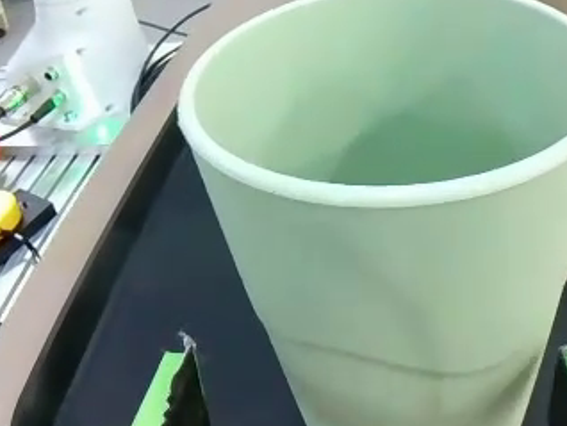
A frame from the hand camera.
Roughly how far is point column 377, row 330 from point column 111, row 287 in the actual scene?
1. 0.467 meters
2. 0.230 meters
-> 2.
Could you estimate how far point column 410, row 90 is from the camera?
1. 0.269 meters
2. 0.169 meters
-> 2.
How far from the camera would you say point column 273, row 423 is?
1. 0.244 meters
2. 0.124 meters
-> 1.
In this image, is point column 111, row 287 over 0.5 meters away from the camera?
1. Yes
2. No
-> 2.
